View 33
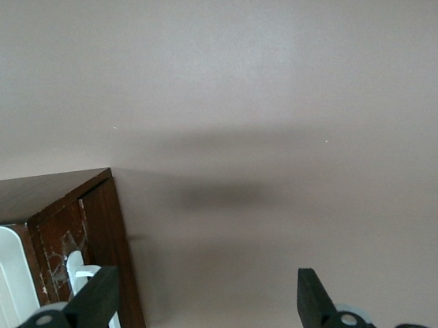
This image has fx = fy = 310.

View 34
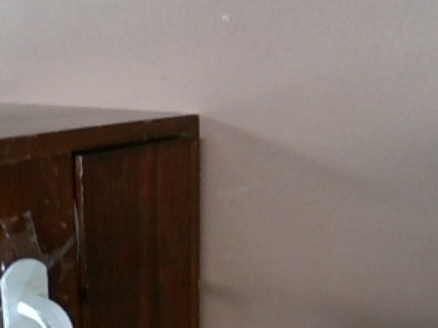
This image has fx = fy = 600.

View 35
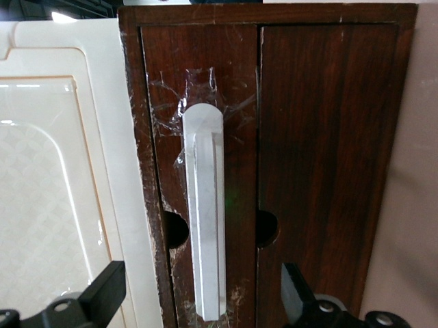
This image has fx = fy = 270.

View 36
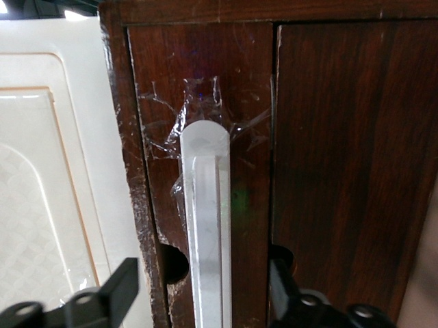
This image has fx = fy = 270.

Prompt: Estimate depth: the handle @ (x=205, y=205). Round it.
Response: 6 inches

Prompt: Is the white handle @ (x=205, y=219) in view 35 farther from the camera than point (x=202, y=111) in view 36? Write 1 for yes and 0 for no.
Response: 1

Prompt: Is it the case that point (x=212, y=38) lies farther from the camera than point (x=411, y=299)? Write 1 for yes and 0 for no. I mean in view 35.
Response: 0

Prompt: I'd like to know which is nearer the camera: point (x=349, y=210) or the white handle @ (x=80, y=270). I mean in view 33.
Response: The white handle @ (x=80, y=270)

